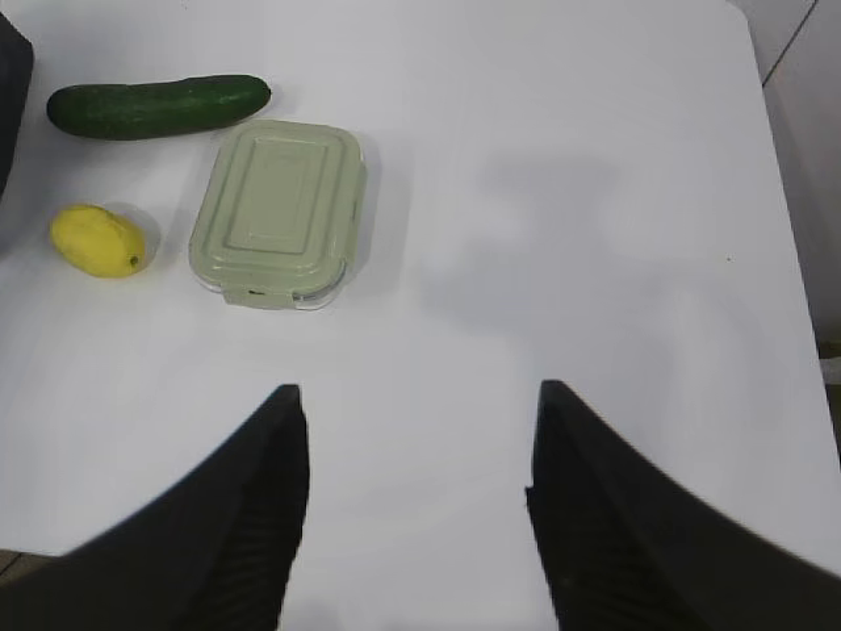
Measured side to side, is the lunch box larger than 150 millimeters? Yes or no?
No

